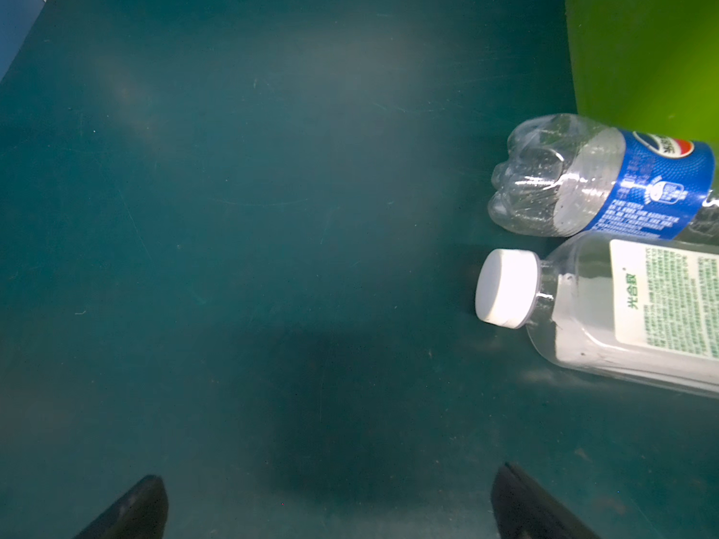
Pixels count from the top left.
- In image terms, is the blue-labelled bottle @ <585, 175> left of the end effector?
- Nope
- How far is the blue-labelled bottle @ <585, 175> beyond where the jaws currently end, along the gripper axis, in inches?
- 4.3 inches along the approach axis.
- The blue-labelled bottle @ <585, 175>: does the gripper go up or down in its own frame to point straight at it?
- Move the gripper up.
